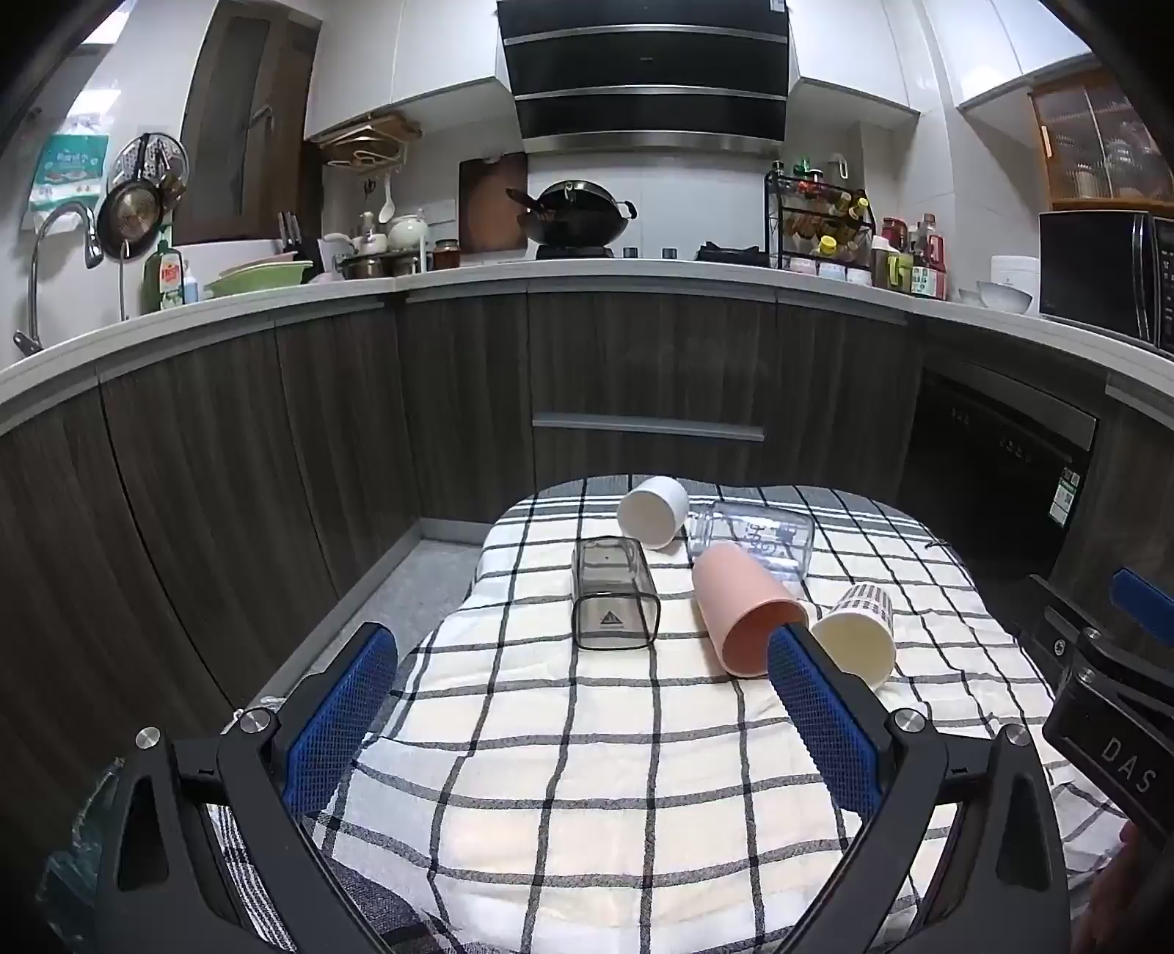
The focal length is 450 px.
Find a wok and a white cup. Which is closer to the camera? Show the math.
Wok: pixel (580, 213), depth ≈ 105.2 cm
White cup: pixel (654, 511), depth ≈ 46.7 cm
Comparison: 46.7 < 105.2
Answer: white cup
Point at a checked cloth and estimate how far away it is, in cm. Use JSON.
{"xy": [588, 734], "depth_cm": 27.2}
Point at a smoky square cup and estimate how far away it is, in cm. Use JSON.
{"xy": [613, 595], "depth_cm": 40.8}
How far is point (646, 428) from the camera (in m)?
1.109
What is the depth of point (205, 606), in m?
0.566
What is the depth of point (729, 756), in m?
0.249
